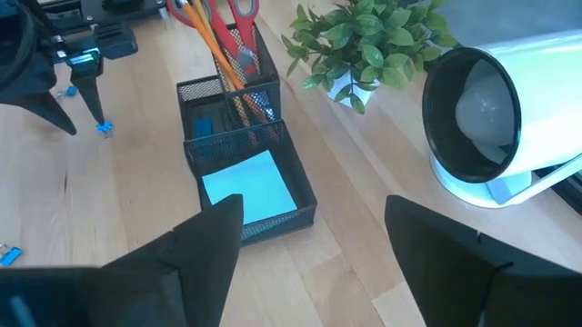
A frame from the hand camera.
> Seen from the wrist camera, if a straight sideways move brings the gripper against the scissors, which side of the scissors, left or right, stays untouched?
Left.
> Drawing a vertical divider line midway between the scissors and the blue eraser-like block near (15, 252), which side of it is the blue eraser-like block near (15, 252) on, left or right?
Left.
> If a laser dot intended for the blue eraser-like block near (15, 252) fell on the white lamp, would the dot be off to the left or right of where it should be?
Right.
> If the photo is trimmed a little at a time from the top, which of the blue eraser-like block near (15, 252) or the white lamp gets cut off first?
The white lamp.
